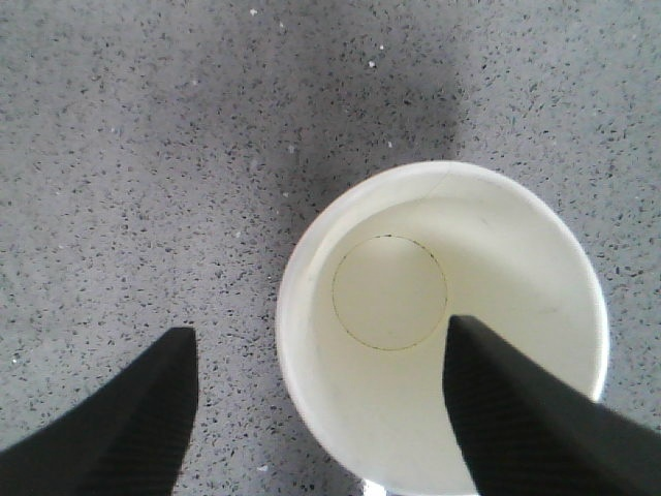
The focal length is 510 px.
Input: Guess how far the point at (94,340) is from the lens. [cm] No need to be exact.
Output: 27 cm
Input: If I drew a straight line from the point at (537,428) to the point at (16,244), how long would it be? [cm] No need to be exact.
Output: 28 cm
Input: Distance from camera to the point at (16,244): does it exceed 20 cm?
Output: yes
